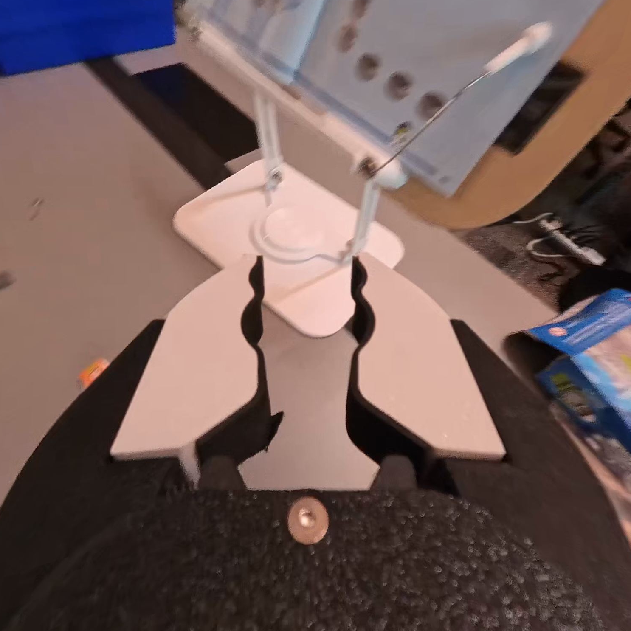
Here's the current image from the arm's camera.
Taking the spot at 151,449 as the reference, how far behind it is the spot at 426,252 in depth? Answer in a sentence.
=> Subtracting the depth of the spot at 151,449 from that of the spot at 426,252 gives 332 mm.
Please report the distance between the lens and the spot at 119,168. Tell me briefly.
=> The depth of the spot at 119,168 is 396 mm.
For this image, determine the depth of the spot at 553,336. Answer in a sentence.
=> The spot at 553,336 has a depth from the camera of 317 mm.
Is the gap between the camera and the spot at 598,254 smaller than 3000 mm?
=> yes
